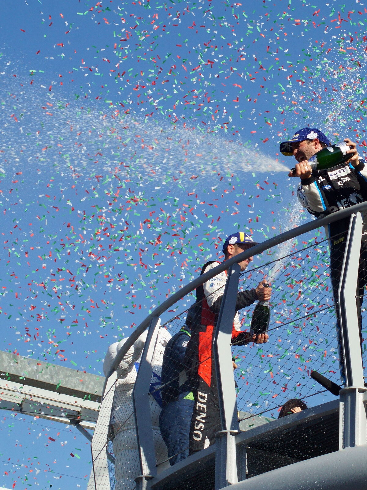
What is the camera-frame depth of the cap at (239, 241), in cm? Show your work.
Edge pixels: (223, 252), (257, 242)
True span across the line of sight ≈ 23.2 cm
Span in the image = √((257 − 223)² + (252 − 242)²) = 35 px
Focal length ≈ 2140 px
Distance from the camera = focal length × true span / span in the image = 2140 × 23.2 / 35 = 1418.5 cm
